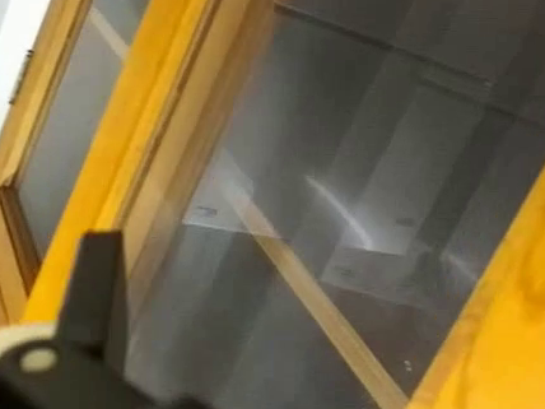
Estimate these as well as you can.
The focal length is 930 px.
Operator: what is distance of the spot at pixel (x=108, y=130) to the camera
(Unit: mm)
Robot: 723 millimeters
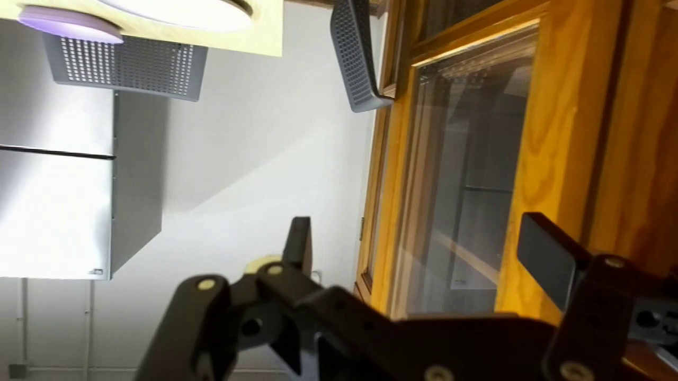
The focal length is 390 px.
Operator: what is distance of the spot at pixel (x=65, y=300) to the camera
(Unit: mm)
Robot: 2706 millimeters
